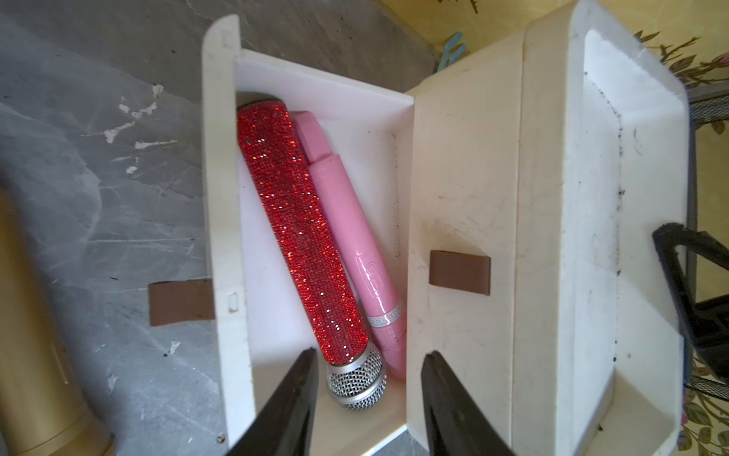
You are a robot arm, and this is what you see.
Should you shift left or right to be lined up with the microphone at (269, 144)? Format: JSON

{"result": "left"}

End effector frame, image vertical: up or down toward the microphone at (269, 144)? Format: JSON

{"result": "up"}

